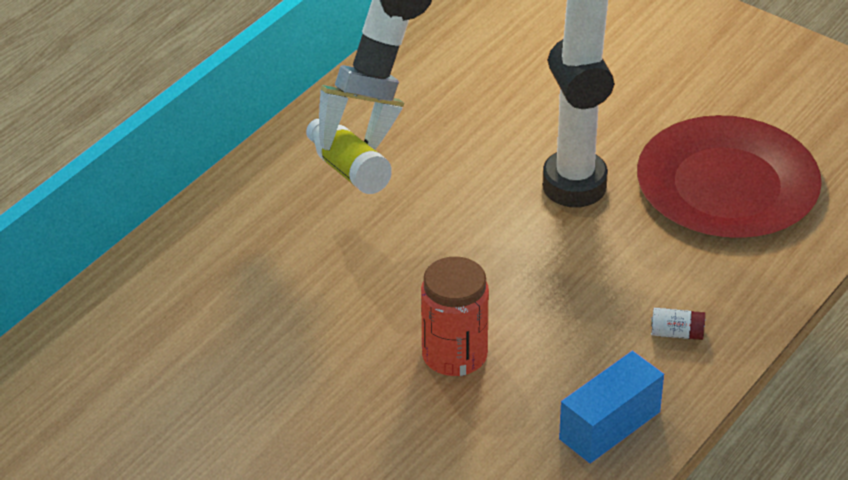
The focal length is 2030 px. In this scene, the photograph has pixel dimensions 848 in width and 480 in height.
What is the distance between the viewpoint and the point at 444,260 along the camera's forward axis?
2.318 metres

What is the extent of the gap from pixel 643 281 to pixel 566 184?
16.8 cm

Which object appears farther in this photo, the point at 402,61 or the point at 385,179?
the point at 402,61

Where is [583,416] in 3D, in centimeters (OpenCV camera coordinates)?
(17.5, 19.4, 223.2)

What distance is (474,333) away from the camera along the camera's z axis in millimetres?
2317

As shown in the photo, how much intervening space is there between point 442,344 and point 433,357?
0.031 metres

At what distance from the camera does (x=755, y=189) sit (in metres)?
2.586

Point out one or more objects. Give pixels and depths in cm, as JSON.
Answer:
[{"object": "plate", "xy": [729, 176], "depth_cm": 260.4}, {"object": "block", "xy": [611, 406], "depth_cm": 224.2}]

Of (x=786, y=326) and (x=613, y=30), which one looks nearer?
(x=786, y=326)

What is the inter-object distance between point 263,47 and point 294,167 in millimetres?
160

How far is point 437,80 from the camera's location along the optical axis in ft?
9.048

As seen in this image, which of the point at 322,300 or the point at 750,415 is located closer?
the point at 322,300

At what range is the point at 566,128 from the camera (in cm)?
250.5

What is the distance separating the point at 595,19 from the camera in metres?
2.385

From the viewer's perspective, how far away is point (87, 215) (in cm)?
245.7

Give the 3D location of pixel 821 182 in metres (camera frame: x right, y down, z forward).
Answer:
(0.504, -0.073, 2.574)

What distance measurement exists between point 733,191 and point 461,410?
506 mm

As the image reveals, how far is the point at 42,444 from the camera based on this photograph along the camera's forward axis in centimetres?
229.4
